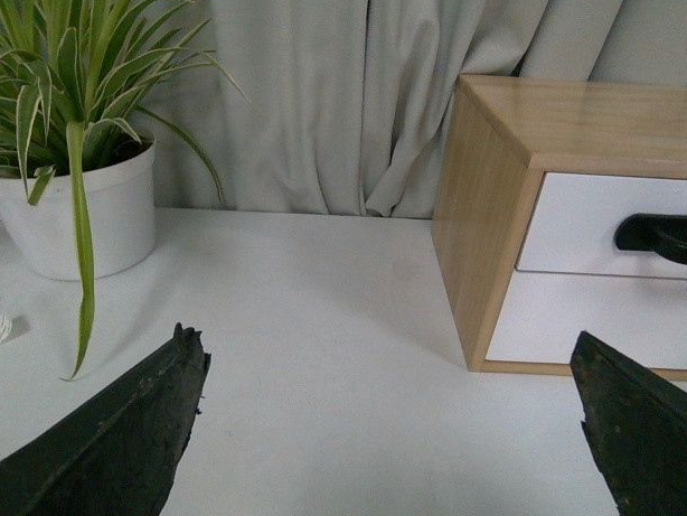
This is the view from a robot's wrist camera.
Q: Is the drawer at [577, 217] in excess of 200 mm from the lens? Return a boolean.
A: True
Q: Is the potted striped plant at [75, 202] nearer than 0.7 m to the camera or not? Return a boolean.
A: True
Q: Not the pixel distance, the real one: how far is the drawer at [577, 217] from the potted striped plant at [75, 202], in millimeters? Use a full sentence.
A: Taking depth into account, the drawer at [577, 217] and the potted striped plant at [75, 202] are 391 mm apart.
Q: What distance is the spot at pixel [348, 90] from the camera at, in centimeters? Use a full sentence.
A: Measured from the camera, the spot at pixel [348, 90] is 54.1 cm away.
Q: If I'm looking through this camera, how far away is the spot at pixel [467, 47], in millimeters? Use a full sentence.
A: The spot at pixel [467, 47] appears at a camera distance of 498 mm.
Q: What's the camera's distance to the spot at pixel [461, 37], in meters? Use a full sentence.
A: The spot at pixel [461, 37] is at a depth of 0.491 m.
